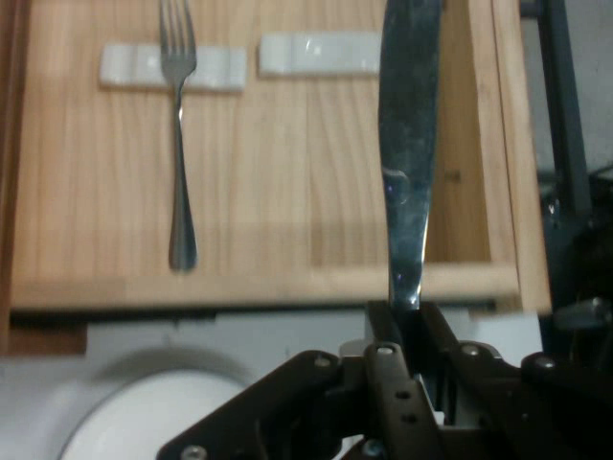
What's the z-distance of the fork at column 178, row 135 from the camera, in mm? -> 452 millimeters
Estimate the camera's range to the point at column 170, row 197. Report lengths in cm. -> 44.3 centimeters
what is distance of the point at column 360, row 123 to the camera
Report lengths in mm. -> 458 millimeters
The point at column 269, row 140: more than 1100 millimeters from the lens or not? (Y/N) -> N
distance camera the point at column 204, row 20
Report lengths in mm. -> 474 millimeters
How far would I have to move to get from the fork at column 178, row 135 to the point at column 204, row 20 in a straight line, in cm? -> 10.1 centimeters
